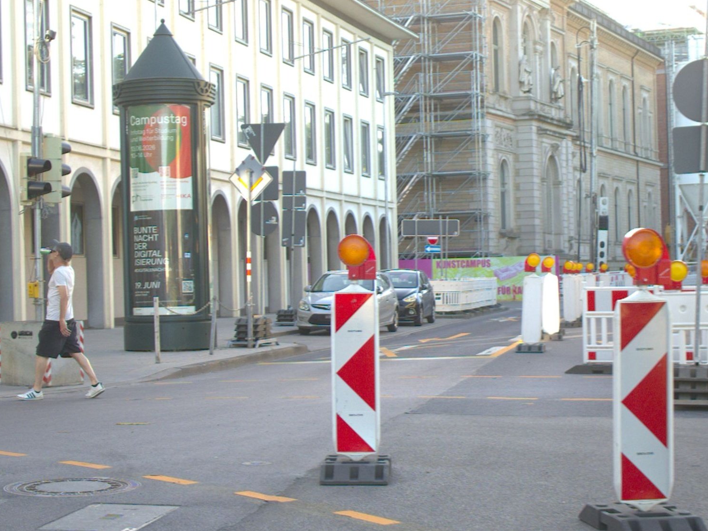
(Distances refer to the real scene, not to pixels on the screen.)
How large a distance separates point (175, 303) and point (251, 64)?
966 inches

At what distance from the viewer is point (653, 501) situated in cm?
832

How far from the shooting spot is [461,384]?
1848 cm

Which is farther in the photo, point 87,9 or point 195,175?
point 87,9

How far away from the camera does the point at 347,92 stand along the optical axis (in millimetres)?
61220

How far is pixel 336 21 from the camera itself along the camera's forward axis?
2360 inches

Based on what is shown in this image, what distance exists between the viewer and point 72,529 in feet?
28.6

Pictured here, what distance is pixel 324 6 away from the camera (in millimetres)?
58210

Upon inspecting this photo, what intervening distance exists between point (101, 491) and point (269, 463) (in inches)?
54.2

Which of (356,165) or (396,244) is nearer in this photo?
(356,165)

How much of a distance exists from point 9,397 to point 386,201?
159 ft

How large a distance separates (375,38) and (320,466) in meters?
55.5

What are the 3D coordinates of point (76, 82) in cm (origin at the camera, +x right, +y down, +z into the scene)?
(-619, -406, 3653)

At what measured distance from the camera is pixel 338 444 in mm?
12437

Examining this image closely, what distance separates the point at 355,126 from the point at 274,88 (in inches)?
403

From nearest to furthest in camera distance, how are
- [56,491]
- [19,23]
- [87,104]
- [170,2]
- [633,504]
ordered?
[633,504] < [56,491] < [19,23] < [87,104] < [170,2]

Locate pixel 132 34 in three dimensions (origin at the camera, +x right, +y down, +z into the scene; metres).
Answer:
(-5.52, -5.71, 40.69)

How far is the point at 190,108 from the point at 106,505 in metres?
17.6

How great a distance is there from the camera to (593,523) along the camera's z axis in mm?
8519

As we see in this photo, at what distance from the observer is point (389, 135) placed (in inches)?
2636

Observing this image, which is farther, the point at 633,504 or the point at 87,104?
the point at 87,104

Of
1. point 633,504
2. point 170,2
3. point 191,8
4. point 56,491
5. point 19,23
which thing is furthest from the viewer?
point 191,8

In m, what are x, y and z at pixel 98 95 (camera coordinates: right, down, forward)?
(-6.01, -3.97, 38.48)
